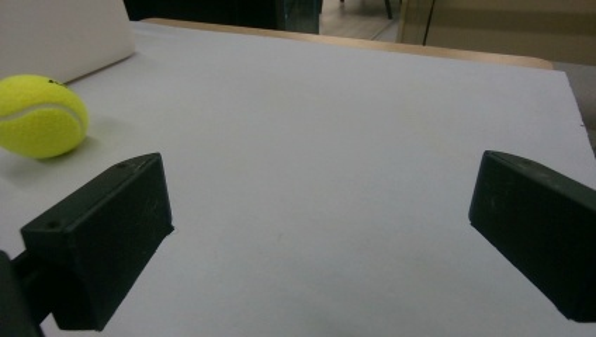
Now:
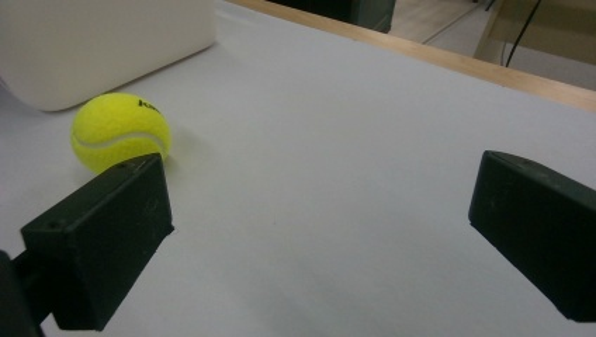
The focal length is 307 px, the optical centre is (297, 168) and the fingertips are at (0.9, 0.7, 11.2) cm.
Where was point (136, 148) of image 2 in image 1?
[49, 117]
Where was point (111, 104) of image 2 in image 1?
[19, 80]
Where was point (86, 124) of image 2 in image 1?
out of view
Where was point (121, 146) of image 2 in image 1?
[33, 116]
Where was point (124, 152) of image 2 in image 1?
[37, 121]
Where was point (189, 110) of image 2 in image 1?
[110, 103]
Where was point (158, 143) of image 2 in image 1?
[72, 115]
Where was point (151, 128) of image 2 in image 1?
[63, 100]
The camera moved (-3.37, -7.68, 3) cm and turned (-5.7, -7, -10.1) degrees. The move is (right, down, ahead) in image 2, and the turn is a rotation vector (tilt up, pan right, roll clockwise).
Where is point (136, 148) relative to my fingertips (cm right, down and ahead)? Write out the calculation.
Match in image 1: (49, 117)
Lens distortion: small
Without the rotation = (49, 117) rotated by (5.7, 7, 10.1) degrees = (114, 53)
Shift in y = 53 - 148 = -95 px
Pixels from centre = 53 - 168 = -115 px
Depth = (focal length * move down - pixels from centre * move ahead) / shift = (307 * (-7.68) - (-115) * 3) / (-95) = (-2357.76 - (-345)) / (-95) = -2012.76 / (-95) = 21.2 cm
Right of the camera = (x - centre x) * depth / focal length = (136 - 297) * 21.2 / 307 = -11.1 cm
Down from the camera = (y - centre y) * depth / focal length = (148 - 168) * 21.2 / 307 = -1.4 cm
From the fingertips = (right, down, depth) - fingertips = (-11.1, -1.4, 21.2) - (0.9, 0.7, 11.2) = (-12.0, -2.1, 10.0) cm
Between the fingers? no
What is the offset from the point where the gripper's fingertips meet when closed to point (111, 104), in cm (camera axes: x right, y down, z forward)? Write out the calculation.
Match in image 1: (19, 80)
Lens distortion: small
Without the rotation = (19, 80) rotated by (5.7, 7, 10.1) degrees = (92, 14)
Shift in y = 14 - 104 = -90 px
Pixels from centre = 14 - 168 = -154 px
Depth = (focal length * move down - pixels from centre * move ahead) / shift = (307 * (-7.68) - (-154) * 3) / (-90) = (-2357.76 - (-462)) / (-90) = -1895.76 / (-90) = 21.1 cm
Right of the camera = (x - centre x) * depth / focal length = (111 - 297) * 21.1 / 307 = -12.8 cm
Down from the camera = (y - centre y) * depth / focal length = (104 - 168) * 21.1 / 307 = -4.4 cm
From the fingertips = (right, down, depth) - fingertips = (-12.8, -4.4, 21.1) - (0.9, 0.7, 11.2) = (-13.7, -5.1, 9.9) cm
Between the fingers? no
